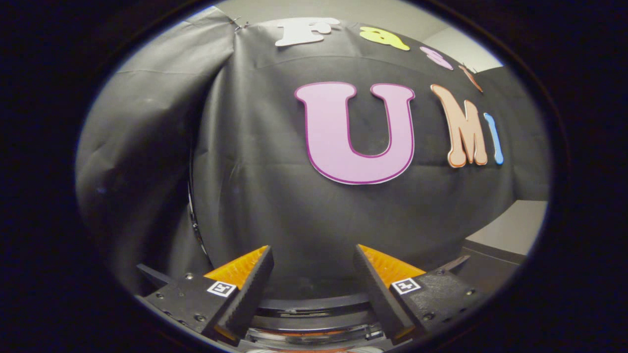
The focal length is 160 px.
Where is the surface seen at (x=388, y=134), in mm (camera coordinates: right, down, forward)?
(155, -102, 307)

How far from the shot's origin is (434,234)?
289mm

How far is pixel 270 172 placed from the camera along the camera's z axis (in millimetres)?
313

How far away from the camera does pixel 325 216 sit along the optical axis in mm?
305

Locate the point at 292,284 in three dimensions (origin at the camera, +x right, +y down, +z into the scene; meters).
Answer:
(-0.052, 0.288, 0.295)

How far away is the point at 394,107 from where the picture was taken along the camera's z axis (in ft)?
0.99

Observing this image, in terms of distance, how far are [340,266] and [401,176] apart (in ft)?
0.83

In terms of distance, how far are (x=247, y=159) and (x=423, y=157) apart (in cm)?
37.9

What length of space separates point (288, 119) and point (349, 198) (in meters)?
0.22

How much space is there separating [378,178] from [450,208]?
228 mm

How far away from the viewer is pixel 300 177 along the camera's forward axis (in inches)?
12.28

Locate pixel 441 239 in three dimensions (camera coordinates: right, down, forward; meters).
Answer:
(0.325, 0.179, 0.286)

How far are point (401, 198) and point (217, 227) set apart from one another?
1.348ft

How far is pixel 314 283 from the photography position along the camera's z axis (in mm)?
294

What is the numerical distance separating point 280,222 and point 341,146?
211 mm

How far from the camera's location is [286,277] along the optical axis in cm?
29.9

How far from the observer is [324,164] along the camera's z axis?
31.0cm

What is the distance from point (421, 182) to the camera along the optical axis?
0.30m
